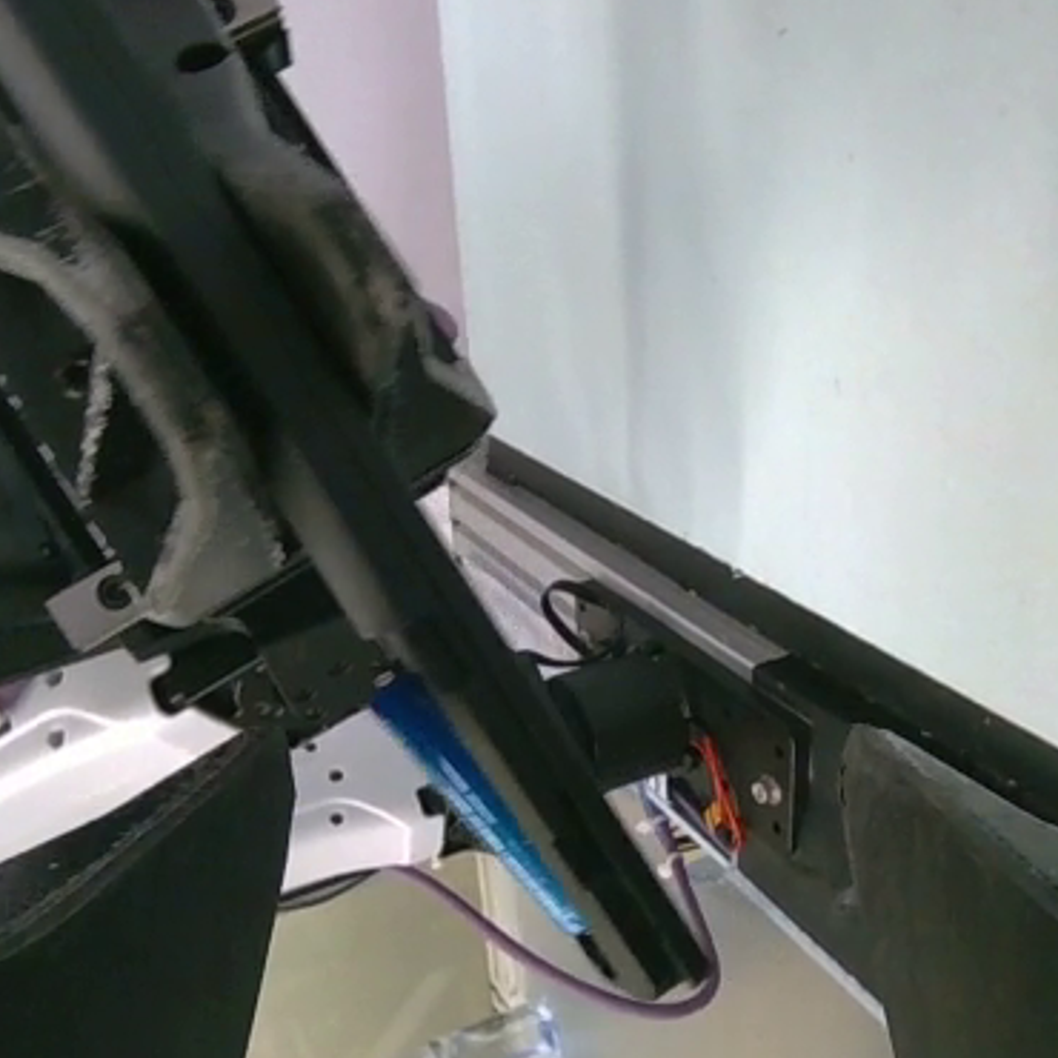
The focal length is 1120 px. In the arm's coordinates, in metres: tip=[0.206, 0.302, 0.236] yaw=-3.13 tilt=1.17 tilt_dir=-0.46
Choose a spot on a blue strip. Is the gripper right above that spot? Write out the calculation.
Blue strip: at (407, 710)
Where the gripper would land: (566, 745)
Offset right in the picture ~ -0.002 m
Offset up in the picture ~ 0.010 m
Picture right, in the arm's axes = (cos(yaw), sin(yaw)) = (cos(-3.13), sin(-3.13)) = (-1.000, -0.012)
Picture up, in the arm's axes = (-sin(yaw), cos(yaw)) = (0.012, -1.000)
Move = offset right * picture right + offset up * picture up = -0.002 * (-1.000, -0.012) + 0.010 * (0.012, -1.000) = (0.002, -0.010) m
Target = tip + move = (0.206, 0.302) + (0.002, -0.010) = (0.208, 0.292) m
Distance to move = sqrt(0.002**2 + (-0.010)**2) = 0.010 m
Lined up (within 0.02 m)? 0.010 < 0.02, so yes
